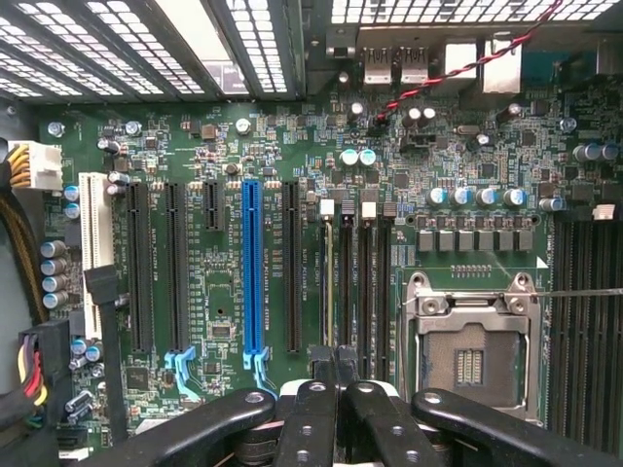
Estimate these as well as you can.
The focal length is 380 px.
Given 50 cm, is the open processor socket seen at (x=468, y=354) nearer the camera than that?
Yes.
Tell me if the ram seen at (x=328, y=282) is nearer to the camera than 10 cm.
No.
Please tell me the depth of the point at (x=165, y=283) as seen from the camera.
Roughly 21.0 cm.
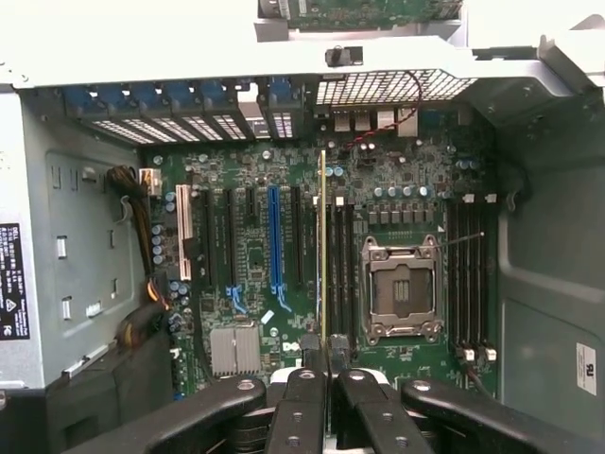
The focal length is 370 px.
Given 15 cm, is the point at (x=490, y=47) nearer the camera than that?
No.
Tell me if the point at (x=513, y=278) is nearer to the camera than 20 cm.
No.
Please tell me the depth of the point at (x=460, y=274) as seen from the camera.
Roughly 35.0 cm.
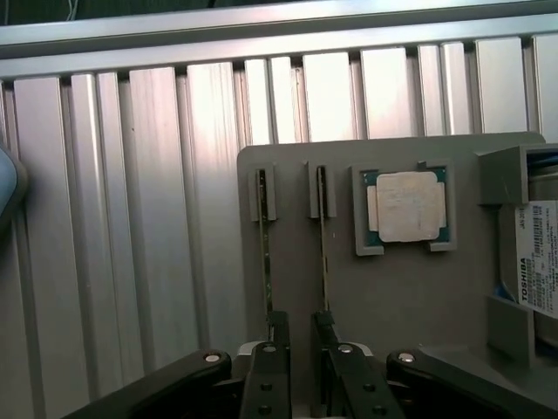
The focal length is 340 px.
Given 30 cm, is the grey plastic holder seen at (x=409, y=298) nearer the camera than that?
Yes.
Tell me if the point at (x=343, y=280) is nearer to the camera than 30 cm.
Yes.
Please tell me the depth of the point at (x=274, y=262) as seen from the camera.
Roughly 22.8 cm.
